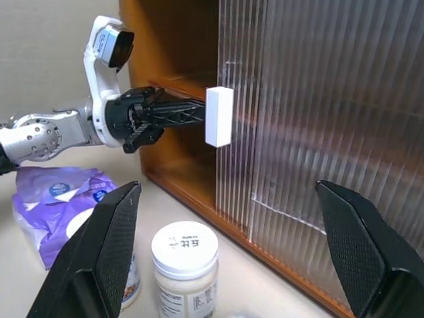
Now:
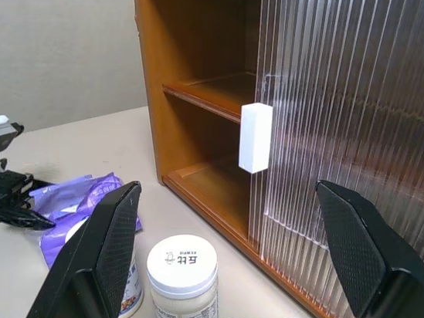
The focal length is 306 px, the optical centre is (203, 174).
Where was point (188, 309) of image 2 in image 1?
[192, 289]
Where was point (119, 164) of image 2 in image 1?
[101, 160]
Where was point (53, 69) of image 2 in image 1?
[19, 65]
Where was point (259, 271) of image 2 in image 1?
[247, 253]
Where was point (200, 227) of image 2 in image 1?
[189, 217]
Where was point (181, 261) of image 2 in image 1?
[185, 244]
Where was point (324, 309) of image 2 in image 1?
[313, 284]
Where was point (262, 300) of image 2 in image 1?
[253, 280]
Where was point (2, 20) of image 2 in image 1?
out of view
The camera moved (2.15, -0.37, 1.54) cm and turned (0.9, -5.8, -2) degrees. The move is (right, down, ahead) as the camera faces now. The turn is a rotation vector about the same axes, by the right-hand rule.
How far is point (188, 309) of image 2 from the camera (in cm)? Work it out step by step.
In image 1: (192, 289)
Lens distortion: small
Without the rotation = (192, 289) rotated by (-0.9, 5.8, 2) degrees = (219, 295)
Shift in x = 219 − 188 = 31 px
Pixels from centre = 219 − 203 = 16 px
Depth = (focal length × move right − pixels from centre × move ahead) / shift = (306 × 2.15 − 16 × 1.54) / 31 = (657.9 − 24.64) / 31 = 633.26 / 31 = 20.4 cm
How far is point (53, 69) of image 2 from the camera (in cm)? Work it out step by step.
In image 1: (19, 65)
Lens distortion: small
Without the rotation = (19, 65) rotated by (-0.9, 5.8, 2) degrees = (63, 70)
Shift in x = 63 − 53 = 10 px
Pixels from centre = 63 − 203 = -140 px
Depth = (focal length × move right − pixels from centre × move ahead) / shift = (306 × 2.15 − (-140) × 1.54) / 10 = (657.9 − (-215.6)) / 10 = 873.5 / 10 = 87.3 cm
